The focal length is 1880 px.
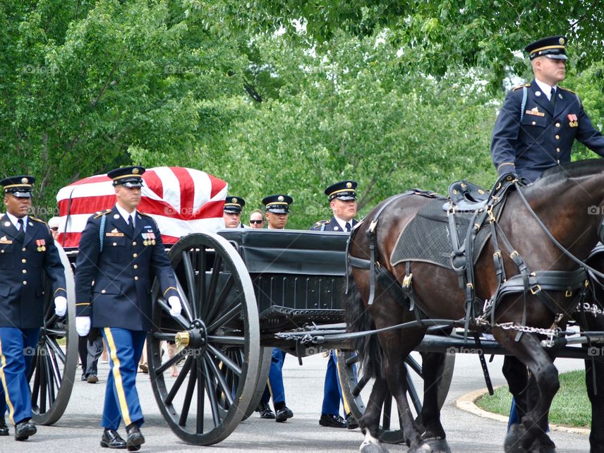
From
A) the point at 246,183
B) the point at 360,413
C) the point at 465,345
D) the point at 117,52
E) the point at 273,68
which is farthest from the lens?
the point at 273,68

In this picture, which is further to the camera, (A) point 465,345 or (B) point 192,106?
(B) point 192,106

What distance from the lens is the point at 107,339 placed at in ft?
45.8

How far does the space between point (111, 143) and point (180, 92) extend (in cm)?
297

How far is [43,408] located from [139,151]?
27084mm

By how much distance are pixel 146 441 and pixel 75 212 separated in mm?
6411

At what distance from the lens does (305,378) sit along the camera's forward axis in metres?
25.9

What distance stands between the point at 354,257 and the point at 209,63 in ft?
95.6

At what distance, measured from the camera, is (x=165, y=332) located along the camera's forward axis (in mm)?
15942

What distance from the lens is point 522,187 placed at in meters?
11.3

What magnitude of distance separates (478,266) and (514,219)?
471 millimetres

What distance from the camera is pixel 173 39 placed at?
37.4 m

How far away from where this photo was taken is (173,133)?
39043mm

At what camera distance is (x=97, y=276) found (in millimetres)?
14350

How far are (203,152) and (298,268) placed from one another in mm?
34701

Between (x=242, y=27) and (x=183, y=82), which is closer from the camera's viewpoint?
(x=242, y=27)

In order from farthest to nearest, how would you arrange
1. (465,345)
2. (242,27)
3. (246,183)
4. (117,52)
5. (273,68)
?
(273,68) → (246,183) → (117,52) → (242,27) → (465,345)

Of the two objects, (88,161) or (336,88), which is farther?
(336,88)

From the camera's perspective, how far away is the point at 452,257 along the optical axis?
11.5 m

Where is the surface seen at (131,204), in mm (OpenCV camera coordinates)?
(-1333, -168, 14732)

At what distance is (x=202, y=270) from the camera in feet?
48.2

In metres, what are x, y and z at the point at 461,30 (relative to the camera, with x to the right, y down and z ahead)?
(1.92, -2.35, 22.62)

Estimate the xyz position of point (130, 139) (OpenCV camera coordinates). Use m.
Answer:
(-3.50, -1.78, 38.48)
